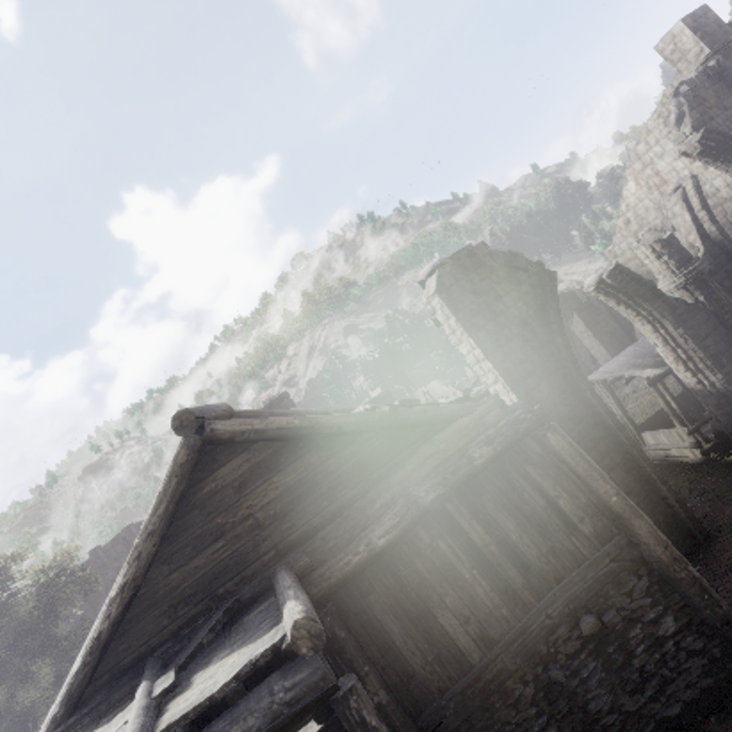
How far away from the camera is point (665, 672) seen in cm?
919

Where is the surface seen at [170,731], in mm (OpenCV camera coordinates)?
(-2273, 4169, 6607)

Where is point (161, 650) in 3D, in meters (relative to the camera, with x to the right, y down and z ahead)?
(-3.11, 4.27, 8.58)

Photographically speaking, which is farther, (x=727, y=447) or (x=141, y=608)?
(x=727, y=447)

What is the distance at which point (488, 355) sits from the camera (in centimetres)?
1326

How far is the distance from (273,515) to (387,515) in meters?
1.82

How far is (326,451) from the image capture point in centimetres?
943

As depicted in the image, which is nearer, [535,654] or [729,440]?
[535,654]

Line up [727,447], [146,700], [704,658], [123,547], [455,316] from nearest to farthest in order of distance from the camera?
[146,700] < [704,658] < [455,316] < [727,447] < [123,547]

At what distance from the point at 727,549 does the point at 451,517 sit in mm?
7142

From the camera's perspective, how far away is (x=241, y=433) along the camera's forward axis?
9017 mm

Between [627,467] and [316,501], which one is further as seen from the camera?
[627,467]

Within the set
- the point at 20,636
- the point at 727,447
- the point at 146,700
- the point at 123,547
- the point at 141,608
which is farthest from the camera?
the point at 123,547

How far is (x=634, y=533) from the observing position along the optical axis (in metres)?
9.61

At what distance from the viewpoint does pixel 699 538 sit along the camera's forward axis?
13.3 metres

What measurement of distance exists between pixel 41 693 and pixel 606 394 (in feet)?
72.6

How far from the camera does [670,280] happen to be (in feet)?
53.3

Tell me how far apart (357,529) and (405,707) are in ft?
8.38

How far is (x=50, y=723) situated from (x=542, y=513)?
8.01 meters

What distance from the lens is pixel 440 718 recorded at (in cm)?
874

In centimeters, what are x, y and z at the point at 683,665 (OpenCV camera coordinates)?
(467, 444, 932)

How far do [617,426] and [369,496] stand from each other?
7.09 metres

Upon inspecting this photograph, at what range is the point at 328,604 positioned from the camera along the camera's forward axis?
882 cm
